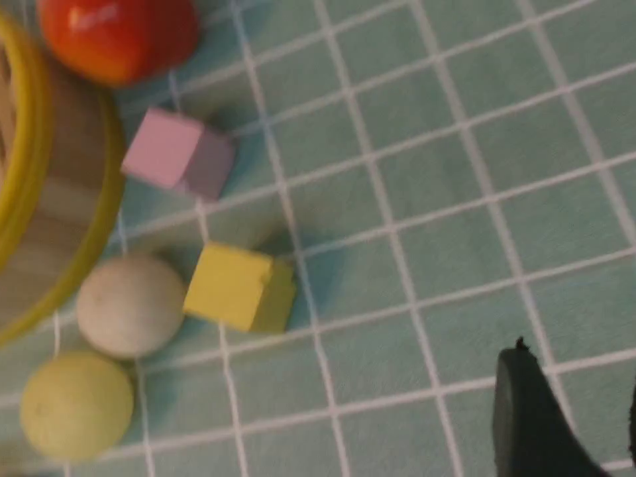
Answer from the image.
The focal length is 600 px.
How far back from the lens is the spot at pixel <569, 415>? 23.2 cm
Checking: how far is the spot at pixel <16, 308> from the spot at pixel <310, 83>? 18.9 cm
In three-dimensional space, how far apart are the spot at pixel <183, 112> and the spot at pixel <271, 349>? 14.7 cm
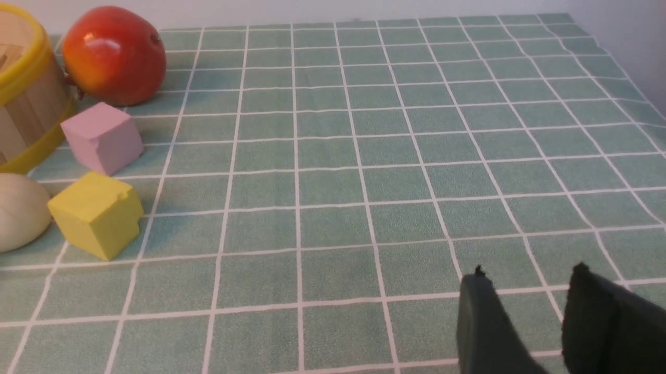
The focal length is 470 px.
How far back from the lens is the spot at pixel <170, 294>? 26.9 cm
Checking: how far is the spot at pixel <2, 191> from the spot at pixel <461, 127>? 32.7 cm
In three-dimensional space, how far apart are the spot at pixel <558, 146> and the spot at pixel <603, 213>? 7.5 cm
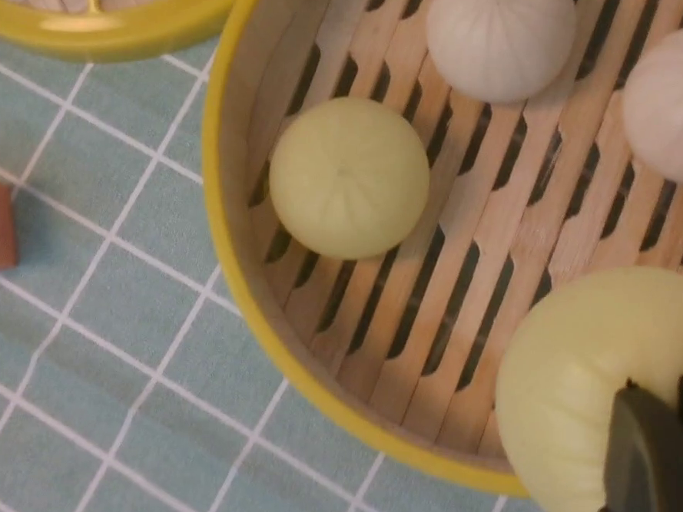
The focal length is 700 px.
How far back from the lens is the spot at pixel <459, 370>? 25.0 cm
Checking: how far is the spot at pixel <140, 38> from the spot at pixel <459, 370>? 19.0 cm
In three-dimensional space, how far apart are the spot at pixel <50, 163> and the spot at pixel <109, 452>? 12.8 cm
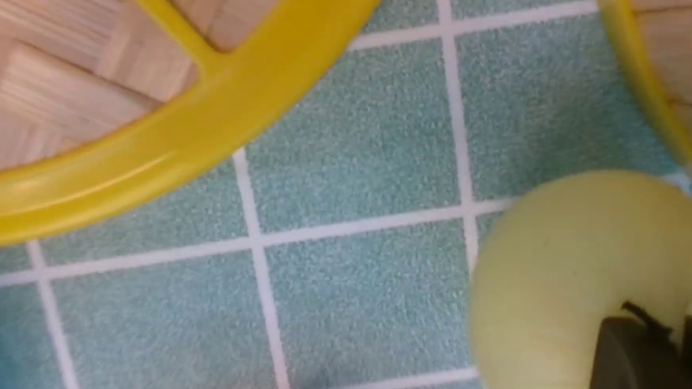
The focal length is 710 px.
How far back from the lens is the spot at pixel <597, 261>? 11.5 cm
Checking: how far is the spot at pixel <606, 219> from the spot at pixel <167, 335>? 10.2 cm
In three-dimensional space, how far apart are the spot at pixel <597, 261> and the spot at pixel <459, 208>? 4.8 cm
